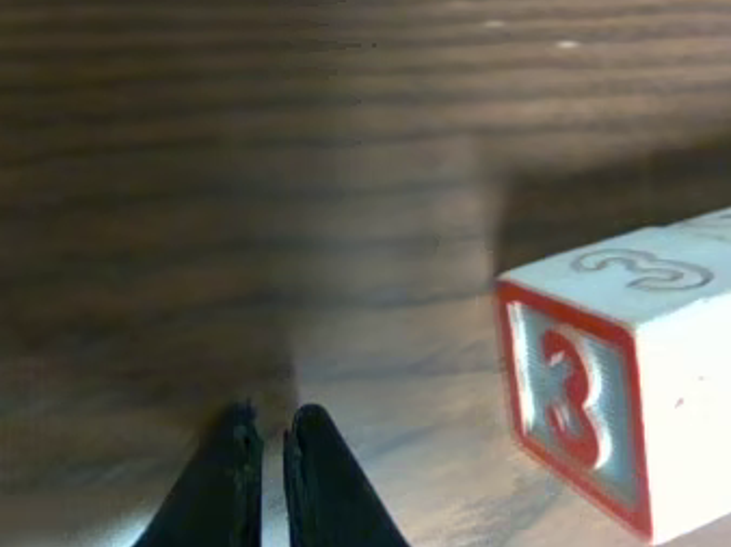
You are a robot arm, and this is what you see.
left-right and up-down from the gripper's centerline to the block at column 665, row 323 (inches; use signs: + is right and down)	(1.8, -0.9)
